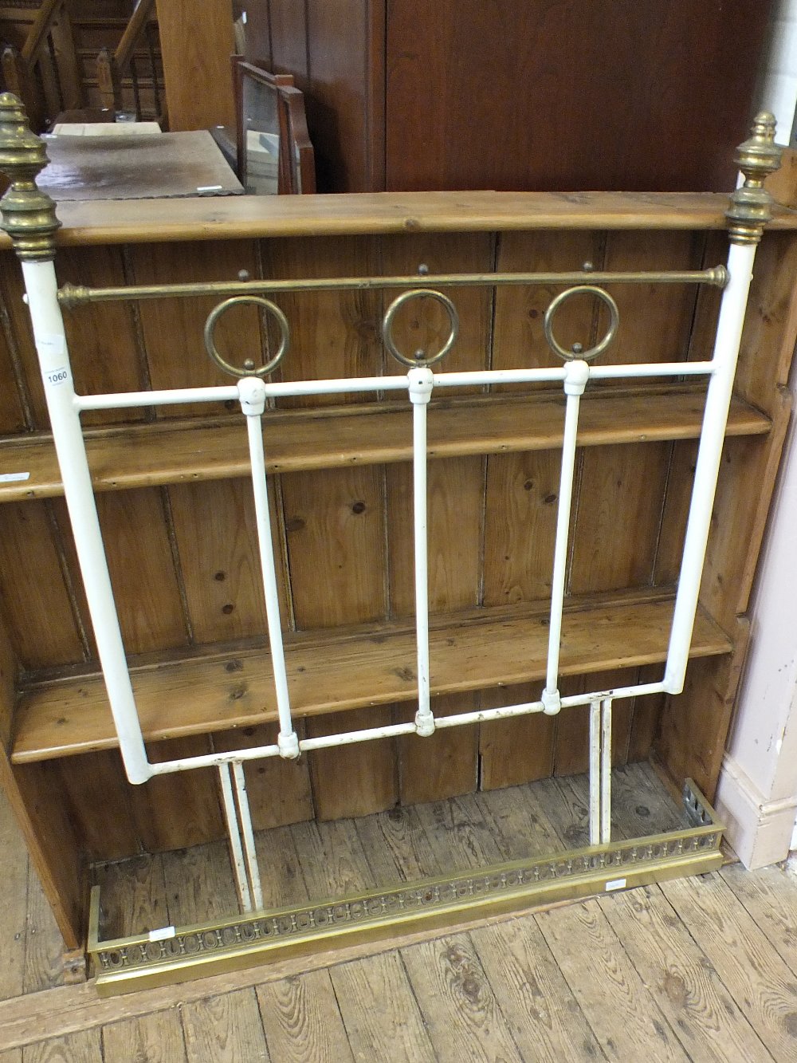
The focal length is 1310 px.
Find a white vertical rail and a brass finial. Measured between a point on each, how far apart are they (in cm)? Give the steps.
White vertical rail: at (85, 508), depth ~ 176.3 cm
Brass finial: at (752, 187), depth ~ 178.5 cm
Gap in the image plane ~ 100.8 cm
Depth gap = 178.5 - 176.3 = 2.2 cm
Total distance = sqrt(gap in the image plane**2 + depth gap**2) = sqrt(100.8**2 + 2.2**2) = 100.8 cm
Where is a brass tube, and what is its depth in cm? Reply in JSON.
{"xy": [382, 281], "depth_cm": 175.5}
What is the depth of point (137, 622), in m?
2.081
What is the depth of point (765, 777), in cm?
222.4
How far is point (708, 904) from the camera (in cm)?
223.5
